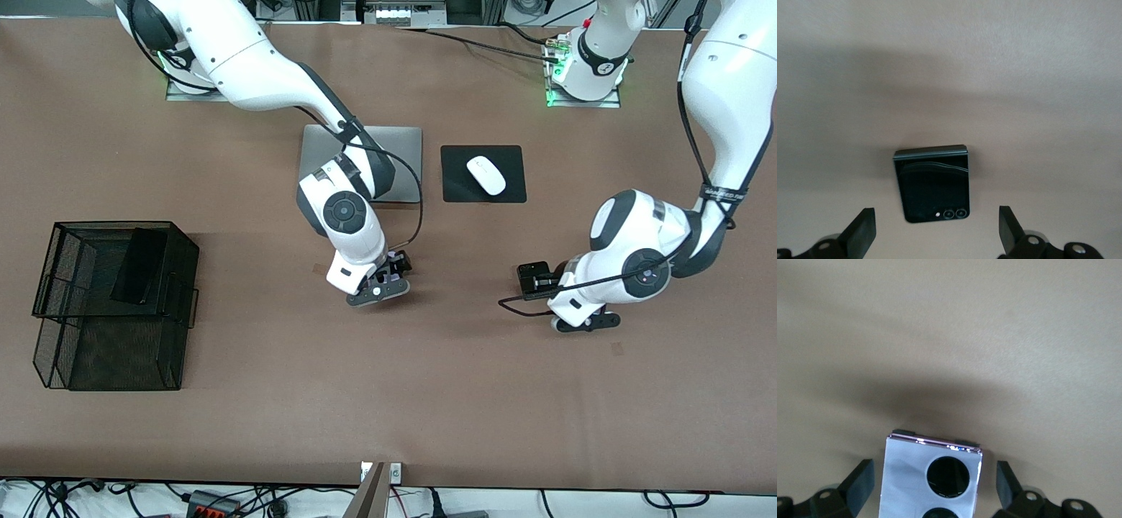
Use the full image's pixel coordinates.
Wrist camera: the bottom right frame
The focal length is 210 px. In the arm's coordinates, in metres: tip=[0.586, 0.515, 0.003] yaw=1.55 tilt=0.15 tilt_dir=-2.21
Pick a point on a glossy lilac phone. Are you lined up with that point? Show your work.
Glossy lilac phone: pixel (932, 478)
Going straight down, the gripper lands at: (937, 465)
Gap right in the picture ≈ -0.002 m
Gap up in the picture ≈ -0.006 m
Picture right, in the arm's axes = (cos(yaw), sin(yaw)) = (cos(1.55), sin(1.55)) = (0.021, 1.000)
Picture up, in the arm's axes = (-sin(yaw), cos(yaw)) = (-1.000, 0.021)
Move = gap right × picture right + gap up × picture up = -0.002 × (0.021, 1.000) + (-0.006) × (-1.000, 0.021) = (0.006, -0.002) m
Goal = tip + move = (0.586, 0.515) + (0.006, -0.002) = (0.592, 0.513) m
Length of the move = √(0.006² + (-0.002)²) = 0.006 m
Lined up (within 0.02 m)? 0.006 < 0.02, so yes
